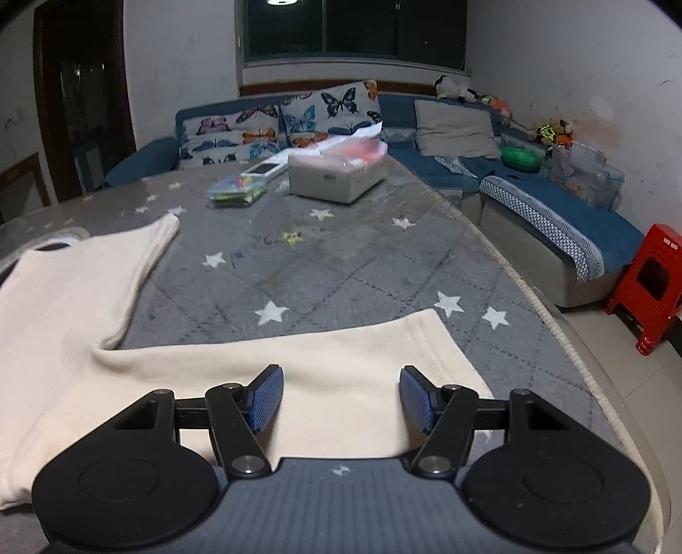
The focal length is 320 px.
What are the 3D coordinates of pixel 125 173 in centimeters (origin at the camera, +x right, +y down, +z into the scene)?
(-98.6, -55.6, 112.6)

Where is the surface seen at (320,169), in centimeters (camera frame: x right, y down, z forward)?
(-2.3, -14.4, 34.4)

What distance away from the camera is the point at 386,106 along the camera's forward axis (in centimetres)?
179.3

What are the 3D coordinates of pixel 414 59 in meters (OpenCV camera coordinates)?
(0.677, -2.161, 2.266)

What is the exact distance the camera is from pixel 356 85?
5.389 feet

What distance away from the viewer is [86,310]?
0.205 meters

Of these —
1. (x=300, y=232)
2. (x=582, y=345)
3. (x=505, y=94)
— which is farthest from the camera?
(x=505, y=94)

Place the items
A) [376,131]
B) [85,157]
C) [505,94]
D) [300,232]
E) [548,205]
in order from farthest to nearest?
[85,157] → [505,94] → [548,205] → [376,131] → [300,232]

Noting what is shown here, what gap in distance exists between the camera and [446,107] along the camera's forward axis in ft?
5.885

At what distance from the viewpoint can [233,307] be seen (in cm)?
22.1

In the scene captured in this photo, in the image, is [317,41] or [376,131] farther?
[317,41]

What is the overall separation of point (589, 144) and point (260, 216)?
2101 millimetres

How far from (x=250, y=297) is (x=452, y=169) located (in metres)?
1.646

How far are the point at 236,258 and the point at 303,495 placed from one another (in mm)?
248

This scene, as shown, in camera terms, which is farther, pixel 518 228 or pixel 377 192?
pixel 518 228

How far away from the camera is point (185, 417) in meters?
0.081

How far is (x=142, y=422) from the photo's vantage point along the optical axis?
0.228ft

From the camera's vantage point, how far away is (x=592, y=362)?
176 millimetres

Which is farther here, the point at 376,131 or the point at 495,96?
the point at 495,96

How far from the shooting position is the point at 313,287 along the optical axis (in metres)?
0.238

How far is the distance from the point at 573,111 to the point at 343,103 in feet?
5.002

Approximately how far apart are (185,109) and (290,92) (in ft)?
2.302

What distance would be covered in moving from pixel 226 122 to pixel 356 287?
5.989ft
